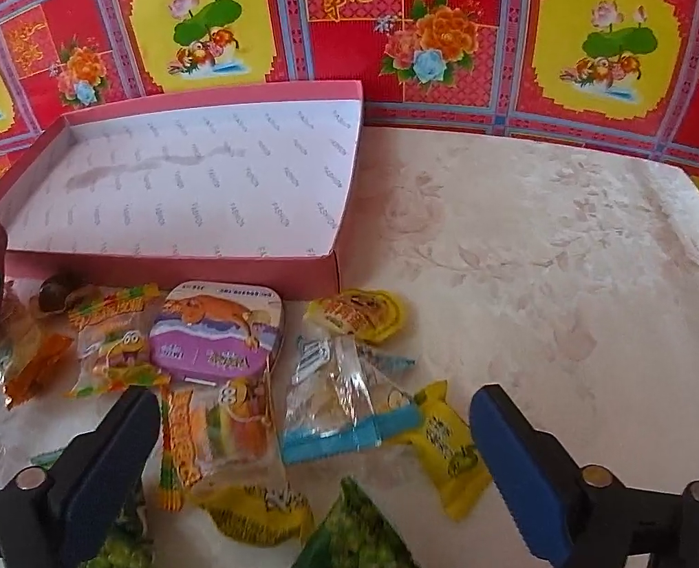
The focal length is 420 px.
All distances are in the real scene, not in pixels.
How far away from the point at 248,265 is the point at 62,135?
281 millimetres

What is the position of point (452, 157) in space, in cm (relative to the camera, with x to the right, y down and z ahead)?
(6.9, -8.3, 26.6)

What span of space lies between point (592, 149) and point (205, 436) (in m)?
0.326

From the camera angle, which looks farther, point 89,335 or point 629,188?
point 629,188

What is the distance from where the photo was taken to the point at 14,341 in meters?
0.160

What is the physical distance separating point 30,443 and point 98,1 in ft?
1.016

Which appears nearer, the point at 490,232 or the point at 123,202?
the point at 490,232

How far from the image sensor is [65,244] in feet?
0.764

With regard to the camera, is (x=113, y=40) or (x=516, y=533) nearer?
(x=516, y=533)

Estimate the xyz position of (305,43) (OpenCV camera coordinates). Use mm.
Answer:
(-28, -166, 257)

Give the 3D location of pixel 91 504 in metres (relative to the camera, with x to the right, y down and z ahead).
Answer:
(-0.049, 0.044, 0.063)

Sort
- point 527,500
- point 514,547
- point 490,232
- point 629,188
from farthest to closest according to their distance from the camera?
point 629,188, point 490,232, point 514,547, point 527,500

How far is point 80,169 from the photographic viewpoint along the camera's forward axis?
0.287 meters

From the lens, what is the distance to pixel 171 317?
0.175 meters

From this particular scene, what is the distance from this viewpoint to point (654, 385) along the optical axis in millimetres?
155

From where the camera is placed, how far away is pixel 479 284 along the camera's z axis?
19.9 cm

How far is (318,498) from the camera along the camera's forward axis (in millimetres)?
140

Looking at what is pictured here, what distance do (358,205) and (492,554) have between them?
7.50 inches

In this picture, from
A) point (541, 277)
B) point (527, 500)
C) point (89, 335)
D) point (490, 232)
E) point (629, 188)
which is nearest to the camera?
point (527, 500)

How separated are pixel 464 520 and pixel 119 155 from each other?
33.7cm

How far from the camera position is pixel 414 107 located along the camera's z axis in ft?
0.940

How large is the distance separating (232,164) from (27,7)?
0.831 feet

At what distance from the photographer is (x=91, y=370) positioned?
6.10 inches
